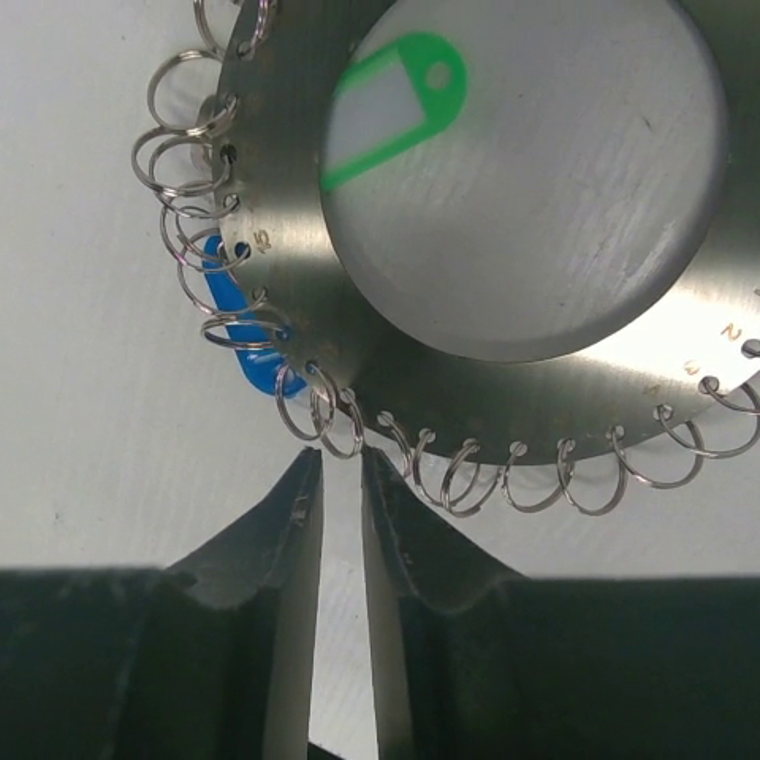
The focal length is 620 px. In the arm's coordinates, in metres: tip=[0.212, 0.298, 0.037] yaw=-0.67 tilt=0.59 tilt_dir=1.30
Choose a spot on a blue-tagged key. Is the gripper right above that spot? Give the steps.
Blue-tagged key: pixel (262, 364)
Going straight down, the gripper lands at: (358, 433)
Gap right in the picture: about -0.028 m
Gap up in the picture: about 0.016 m
Picture right, in the arm's axes = (cos(yaw), sin(yaw)) = (cos(-0.67), sin(-0.67)) = (0.784, -0.621)
Picture up, in the arm's axes = (-sin(yaw), cos(yaw)) = (0.621, 0.784)
Move = gap right * picture right + gap up * picture up = -0.028 * (0.784, -0.621) + 0.016 * (0.621, 0.784) = (-0.012, 0.030) m
New position = tip + move = (0.212, 0.298) + (-0.012, 0.030) = (0.200, 0.328) m
Length of the move = sqrt((-0.012)^2 + 0.030^2) = 0.032 m
Lined up (within 0.02 m)? 0.032 >= 0.02, so no
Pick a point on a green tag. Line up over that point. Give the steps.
Green tag: pixel (434, 67)
Going straight down, the gripper lands at: (358, 433)
Gap right in the picture: about 0.015 m
Gap up in the picture: about 0.089 m
Picture right, in the arm's axes = (cos(yaw), sin(yaw)) = (cos(-0.67), sin(-0.67)) = (0.784, -0.621)
Picture up, in the arm's axes = (-sin(yaw), cos(yaw)) = (0.621, 0.784)
Move = gap right * picture right + gap up * picture up = 0.015 * (0.784, -0.621) + 0.089 * (0.621, 0.784) = (0.067, 0.060) m
New position = tip + move = (0.212, 0.298) + (0.067, 0.060) = (0.279, 0.358) m
Length of the move = sqrt(0.067^2 + 0.060^2) = 0.090 m
Lined up already (within 0.02 m)? 0.090 >= 0.02, so no
